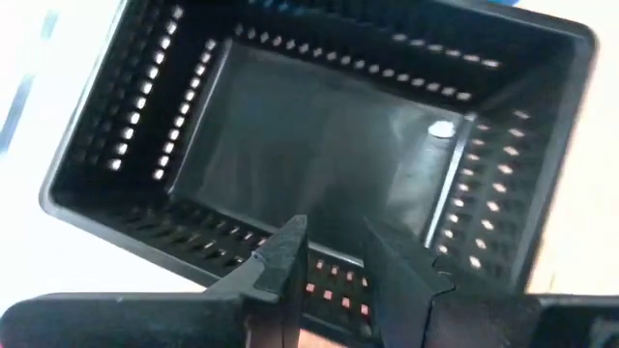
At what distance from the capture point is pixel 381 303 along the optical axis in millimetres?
85

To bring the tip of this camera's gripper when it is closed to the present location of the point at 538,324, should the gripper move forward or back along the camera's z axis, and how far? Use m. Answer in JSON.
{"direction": "back", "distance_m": 0.074}

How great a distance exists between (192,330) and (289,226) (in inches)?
2.30

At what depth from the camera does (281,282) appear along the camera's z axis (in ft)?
0.201

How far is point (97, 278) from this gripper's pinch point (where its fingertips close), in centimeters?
30.8

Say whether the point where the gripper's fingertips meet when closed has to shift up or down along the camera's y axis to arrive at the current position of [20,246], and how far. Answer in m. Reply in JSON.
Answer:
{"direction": "down", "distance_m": 0.053}

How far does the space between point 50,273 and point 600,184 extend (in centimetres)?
53.0

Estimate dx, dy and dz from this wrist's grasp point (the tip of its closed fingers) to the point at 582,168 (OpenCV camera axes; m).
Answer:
(0.233, -0.026, 0.168)

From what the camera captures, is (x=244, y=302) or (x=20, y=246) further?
(x=20, y=246)

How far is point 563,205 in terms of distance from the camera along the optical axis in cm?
27.6

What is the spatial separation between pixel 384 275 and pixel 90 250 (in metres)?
0.335

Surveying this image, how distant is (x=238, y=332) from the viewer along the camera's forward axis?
0.114ft

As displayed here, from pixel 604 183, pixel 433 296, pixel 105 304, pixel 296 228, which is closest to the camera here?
pixel 105 304

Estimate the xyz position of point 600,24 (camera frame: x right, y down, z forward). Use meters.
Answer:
(0.262, -0.138, 0.282)

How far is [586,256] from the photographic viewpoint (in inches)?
10.61

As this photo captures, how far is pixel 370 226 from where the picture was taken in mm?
97

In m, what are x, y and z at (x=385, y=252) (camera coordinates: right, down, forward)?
(0.019, 0.020, 0.081)

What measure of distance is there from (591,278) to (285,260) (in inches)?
12.64

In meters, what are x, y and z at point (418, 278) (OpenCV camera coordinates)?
(0.022, 0.021, 0.064)

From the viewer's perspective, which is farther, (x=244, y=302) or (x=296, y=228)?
(x=296, y=228)

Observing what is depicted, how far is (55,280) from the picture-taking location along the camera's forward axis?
1.026ft

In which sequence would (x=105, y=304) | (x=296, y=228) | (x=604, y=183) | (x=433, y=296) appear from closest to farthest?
1. (x=105, y=304)
2. (x=433, y=296)
3. (x=296, y=228)
4. (x=604, y=183)

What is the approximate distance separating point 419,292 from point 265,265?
33mm

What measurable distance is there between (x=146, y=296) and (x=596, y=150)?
1.206ft

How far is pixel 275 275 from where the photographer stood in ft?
0.212

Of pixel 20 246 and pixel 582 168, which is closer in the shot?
pixel 582 168

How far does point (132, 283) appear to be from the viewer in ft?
0.978
